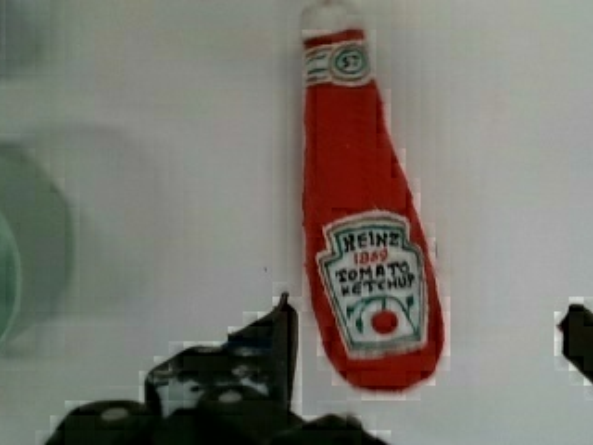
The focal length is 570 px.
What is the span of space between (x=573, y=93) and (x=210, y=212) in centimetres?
22.8

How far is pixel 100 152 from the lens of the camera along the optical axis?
0.346 m

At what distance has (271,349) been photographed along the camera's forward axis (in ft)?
0.409

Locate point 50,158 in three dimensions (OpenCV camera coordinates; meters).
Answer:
(-0.145, -0.038, 0.344)

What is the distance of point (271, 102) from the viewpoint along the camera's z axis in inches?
13.52

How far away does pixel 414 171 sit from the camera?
1.090 feet

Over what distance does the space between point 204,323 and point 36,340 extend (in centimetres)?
9.6

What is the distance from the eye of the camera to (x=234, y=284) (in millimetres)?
338

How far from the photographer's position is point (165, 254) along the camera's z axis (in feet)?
1.123

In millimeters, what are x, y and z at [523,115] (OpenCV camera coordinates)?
(136, -64, 337)

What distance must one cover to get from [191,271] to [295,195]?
76 millimetres

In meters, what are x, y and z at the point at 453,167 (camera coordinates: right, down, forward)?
(0.093, -0.032, 0.334)

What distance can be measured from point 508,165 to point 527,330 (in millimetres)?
97

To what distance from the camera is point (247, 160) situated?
1.132 ft

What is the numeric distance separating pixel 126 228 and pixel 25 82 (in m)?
0.107

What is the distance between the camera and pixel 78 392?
331 mm

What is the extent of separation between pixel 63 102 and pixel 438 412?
0.927 feet

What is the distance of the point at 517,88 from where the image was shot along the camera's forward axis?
337 mm
